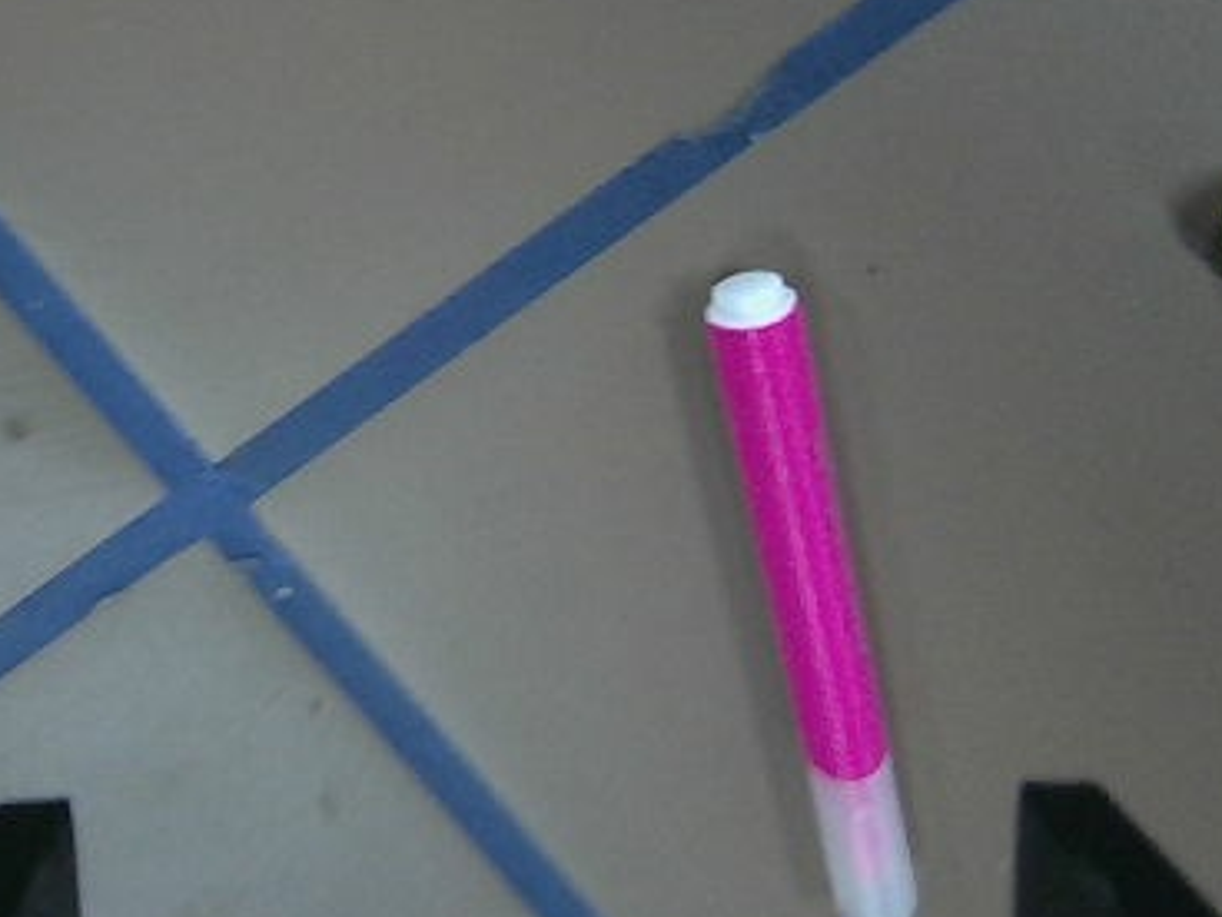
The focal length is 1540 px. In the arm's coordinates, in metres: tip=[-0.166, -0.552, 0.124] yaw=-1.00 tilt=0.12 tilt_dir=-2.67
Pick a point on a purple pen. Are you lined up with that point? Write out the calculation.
Purple pen: pixel (758, 320)
Where the gripper would land: (496, 437)
Error right in the image ~ 0.044 m
Error up in the image ~ 0.025 m
Image right, in the arm's axes = (cos(yaw), sin(yaw)) = (cos(-1.00), sin(-1.00)) = (0.540, -0.841)
Image up, in the arm's axes = (-sin(yaw), cos(yaw)) = (0.841, 0.540)
Move = error right * image right + error up * image up = 0.044 * (0.540, -0.841) + 0.025 * (0.841, 0.540) = (0.045, -0.024) m
Goal = tip + move = (-0.166, -0.552) + (0.045, -0.024) = (-0.121, -0.576) m
Length of the move = sqrt(0.045**2 + (-0.024)**2) = 0.051 m
Lined up (within 0.02 m)? 0.051 >= 0.02, so no
